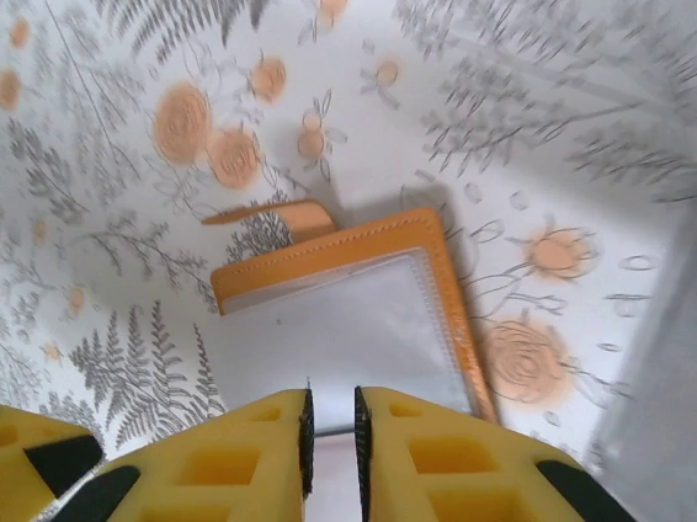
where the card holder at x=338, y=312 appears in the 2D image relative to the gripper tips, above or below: above
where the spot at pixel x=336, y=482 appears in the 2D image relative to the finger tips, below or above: below
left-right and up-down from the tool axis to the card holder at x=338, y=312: 0.3 cm to the right and 3.5 cm down
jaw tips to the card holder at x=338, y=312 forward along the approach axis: 8.2 cm
